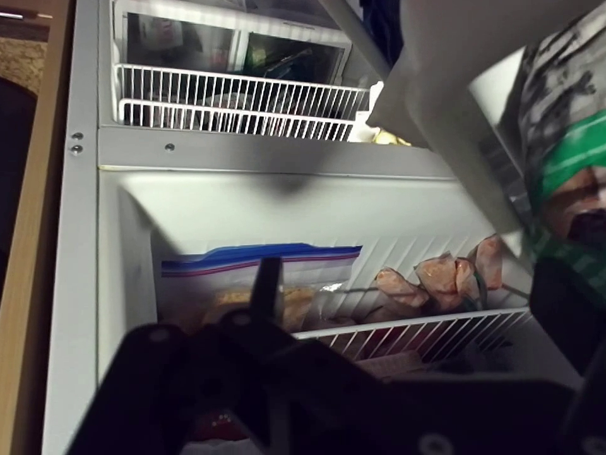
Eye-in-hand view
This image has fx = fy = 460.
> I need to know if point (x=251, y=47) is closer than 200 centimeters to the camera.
Yes.
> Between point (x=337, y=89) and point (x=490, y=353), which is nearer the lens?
point (x=490, y=353)
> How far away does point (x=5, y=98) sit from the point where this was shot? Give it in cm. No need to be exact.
67
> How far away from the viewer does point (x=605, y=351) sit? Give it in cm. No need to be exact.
9
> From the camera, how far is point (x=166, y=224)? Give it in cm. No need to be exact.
50
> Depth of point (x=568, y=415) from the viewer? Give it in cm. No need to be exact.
7
